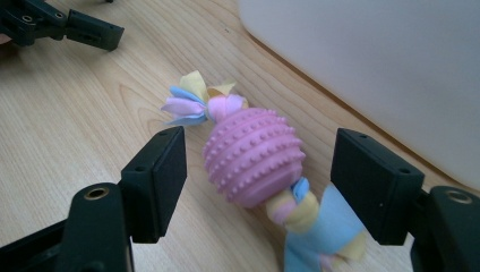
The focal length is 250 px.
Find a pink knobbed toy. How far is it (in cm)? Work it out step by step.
Pixel: (254, 155)
Edges: (226, 199), (299, 147)
Span in pixels = sqrt((299 - 226)**2 + (199 - 147)**2) = 90 px
Actual span ~ 4.6 cm
Depth = focal length * actual span / span in pixels = 250 * 4.6 / 90 = 12.8 cm
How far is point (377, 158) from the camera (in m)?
0.077
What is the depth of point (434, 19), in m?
0.108
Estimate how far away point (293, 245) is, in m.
0.135
